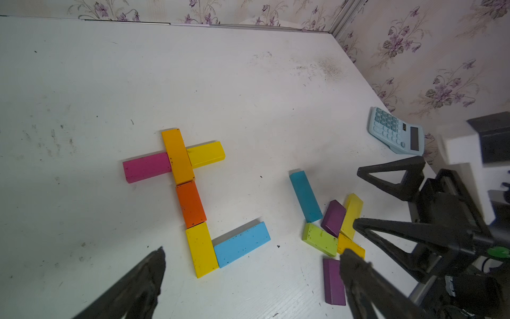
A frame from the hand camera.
How much farther forward along the approach axis is the light blue block at (241, 244) than the fingertips, in cm? Just the number.
12.1
From the tips of the fingers, how far forward along the approach axis is the yellow block at (207, 154), in cm? Just the number.
21.5
Estimate how far the orange block at (191, 204) sits to the left or right of the gripper tips. (Unit: cm)
9.1 left
In the direction the gripper is pointing, how far off is the amber block at (178, 156), in cm? Just the number.
19.6
How far is the orange block at (191, 204) beyond where the jaws currently end, along the gripper axis, in cm? Just the number.
14.6
Please report the distance between the fingertips and the magenta block at (146, 167). (Unit: cm) Just the number.
23.6
